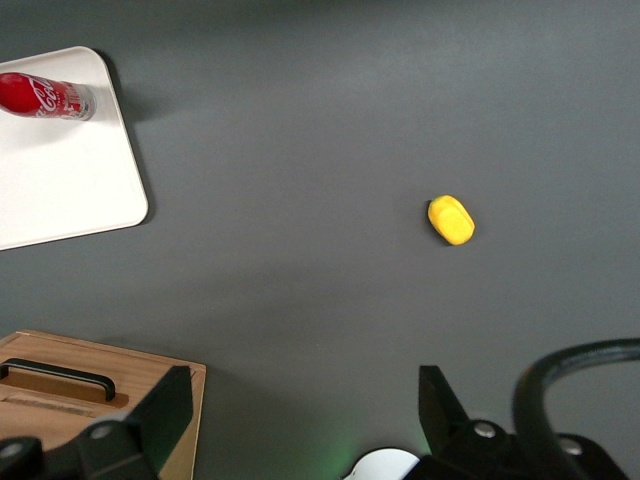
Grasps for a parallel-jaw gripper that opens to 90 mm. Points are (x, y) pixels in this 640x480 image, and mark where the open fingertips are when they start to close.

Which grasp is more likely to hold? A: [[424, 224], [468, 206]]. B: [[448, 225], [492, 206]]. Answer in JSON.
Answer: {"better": "A", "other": "finger_hits_object"}

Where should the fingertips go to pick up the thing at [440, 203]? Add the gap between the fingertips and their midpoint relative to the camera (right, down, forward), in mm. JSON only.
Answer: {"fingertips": [[429, 232], [466, 203]], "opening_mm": 70, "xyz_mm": [188, -34, 589]}

